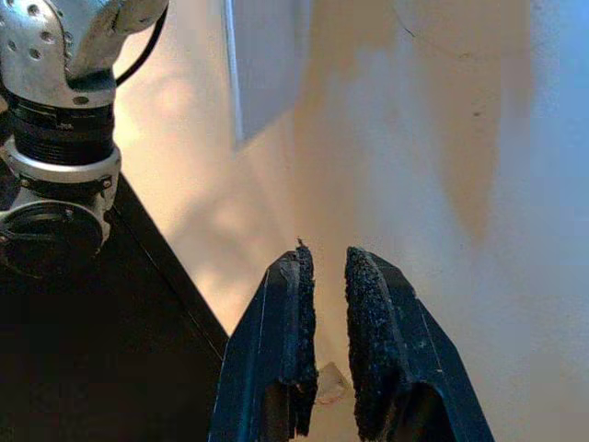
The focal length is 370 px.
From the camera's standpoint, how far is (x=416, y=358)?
6.9cm

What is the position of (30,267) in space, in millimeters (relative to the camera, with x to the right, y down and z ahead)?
(-172, 33, 243)

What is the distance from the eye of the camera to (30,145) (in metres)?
0.214

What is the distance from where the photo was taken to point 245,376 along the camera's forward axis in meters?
0.067

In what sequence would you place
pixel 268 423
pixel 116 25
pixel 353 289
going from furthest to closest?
pixel 116 25 → pixel 353 289 → pixel 268 423

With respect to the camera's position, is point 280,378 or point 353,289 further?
point 353,289

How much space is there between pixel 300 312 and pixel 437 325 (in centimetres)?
2.9

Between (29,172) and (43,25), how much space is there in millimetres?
84

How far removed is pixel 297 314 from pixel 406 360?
0.075ft

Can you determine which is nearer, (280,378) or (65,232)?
(280,378)

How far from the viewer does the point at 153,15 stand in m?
0.190

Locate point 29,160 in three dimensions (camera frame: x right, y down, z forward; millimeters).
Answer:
(-155, -33, 217)

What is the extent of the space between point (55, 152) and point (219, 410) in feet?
0.693

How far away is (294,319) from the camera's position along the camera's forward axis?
7.7 cm

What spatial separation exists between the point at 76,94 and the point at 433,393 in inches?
8.59

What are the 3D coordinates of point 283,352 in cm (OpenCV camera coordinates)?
(-0.2, 2.5, 7.0)

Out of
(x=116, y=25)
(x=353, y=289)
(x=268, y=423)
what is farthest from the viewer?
(x=116, y=25)

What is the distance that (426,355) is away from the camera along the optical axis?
0.070 m

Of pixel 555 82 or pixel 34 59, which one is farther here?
pixel 34 59

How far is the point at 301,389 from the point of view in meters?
0.068

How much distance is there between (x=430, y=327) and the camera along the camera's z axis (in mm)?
77

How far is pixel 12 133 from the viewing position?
216 millimetres
